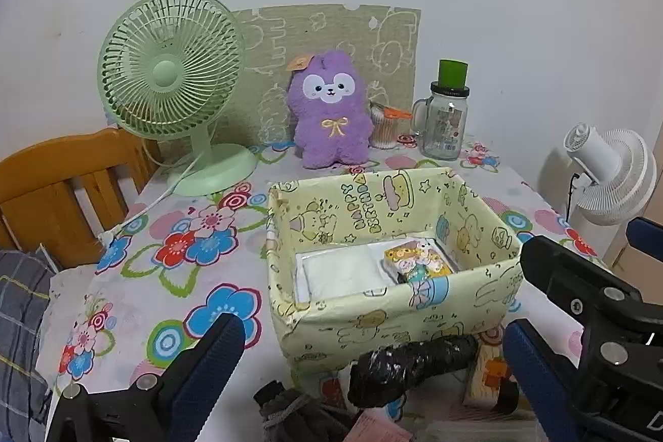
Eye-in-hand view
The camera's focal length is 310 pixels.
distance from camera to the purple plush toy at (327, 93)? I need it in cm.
49.0 cm.
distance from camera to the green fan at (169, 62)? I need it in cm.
28.3 cm.
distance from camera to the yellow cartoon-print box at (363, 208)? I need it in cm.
32.6 cm.
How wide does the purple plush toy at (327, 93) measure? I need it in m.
0.121 m.
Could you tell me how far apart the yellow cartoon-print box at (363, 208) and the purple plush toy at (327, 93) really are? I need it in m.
0.272 m.
